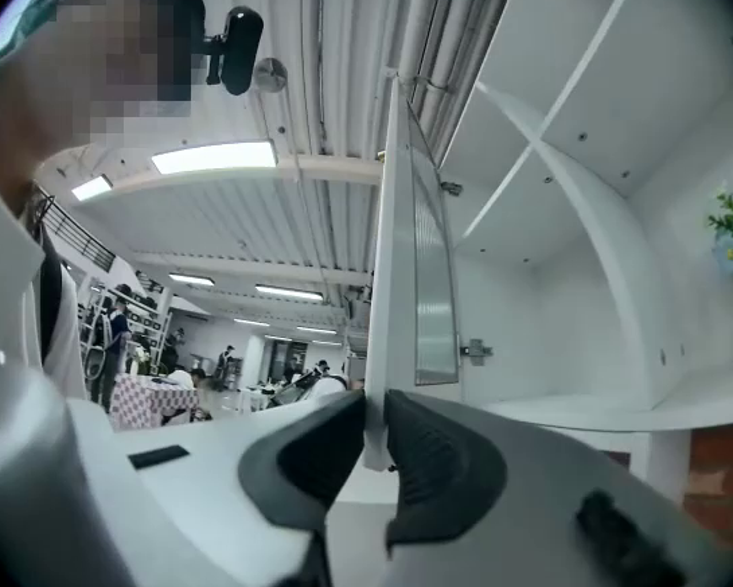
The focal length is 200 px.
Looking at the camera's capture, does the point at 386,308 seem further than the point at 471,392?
No

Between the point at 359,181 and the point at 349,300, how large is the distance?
2.67 meters

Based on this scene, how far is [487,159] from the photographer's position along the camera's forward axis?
1.483 feet

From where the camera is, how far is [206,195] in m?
1.94

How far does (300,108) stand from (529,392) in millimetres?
1925

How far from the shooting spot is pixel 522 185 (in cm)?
23.9

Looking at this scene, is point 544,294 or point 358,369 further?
point 358,369

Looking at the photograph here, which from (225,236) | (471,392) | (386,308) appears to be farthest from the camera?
(225,236)

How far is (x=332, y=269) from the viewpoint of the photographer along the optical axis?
3372 mm

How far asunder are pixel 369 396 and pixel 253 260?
3.84m

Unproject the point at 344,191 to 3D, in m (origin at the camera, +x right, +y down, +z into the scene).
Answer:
(-0.223, -1.025, 1.917)

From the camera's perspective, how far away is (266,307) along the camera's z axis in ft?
13.53

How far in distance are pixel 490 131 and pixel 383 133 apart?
1.26 m

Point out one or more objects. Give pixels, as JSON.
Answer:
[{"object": "thin panel", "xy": [402, 245]}]

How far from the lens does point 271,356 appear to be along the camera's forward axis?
3961mm

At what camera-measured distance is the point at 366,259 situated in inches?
120.93

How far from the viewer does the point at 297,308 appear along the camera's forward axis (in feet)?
13.89

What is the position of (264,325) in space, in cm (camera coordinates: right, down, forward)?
(-217.3, 67.4, 406.0)
